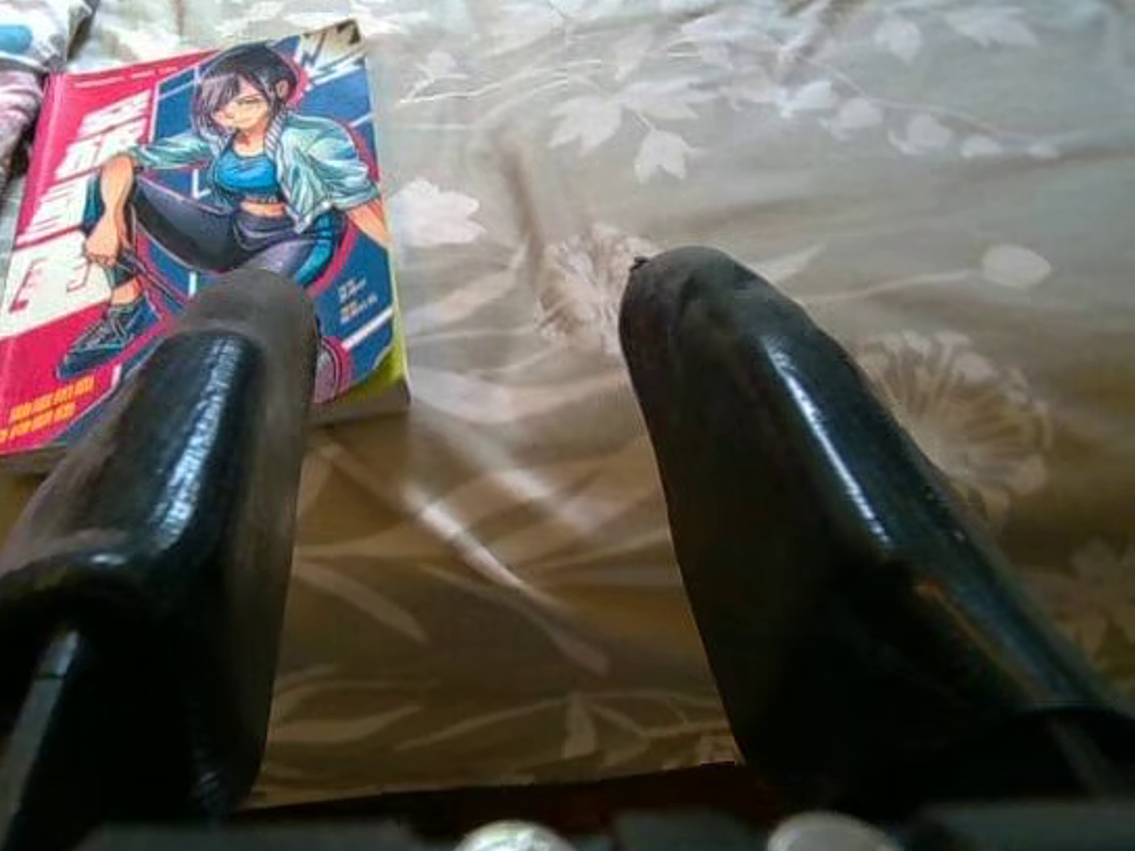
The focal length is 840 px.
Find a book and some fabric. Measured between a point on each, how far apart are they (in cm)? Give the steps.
Book: at (182, 172), depth ≈ 33.9 cm
Fabric: at (873, 101), depth ≈ 35.4 cm
Difference across the image ≈ 29.1 cm
Depth difference = 35.4 - 33.9 = 1.5 cm
Straight-line distance = sqrt(difference across the image^2 + depth difference^2) = sqrt(29.1^2 + 1.5^2) = 29.1 cm
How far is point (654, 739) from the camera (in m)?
0.375
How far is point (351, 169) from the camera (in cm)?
32.9
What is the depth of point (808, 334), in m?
0.071
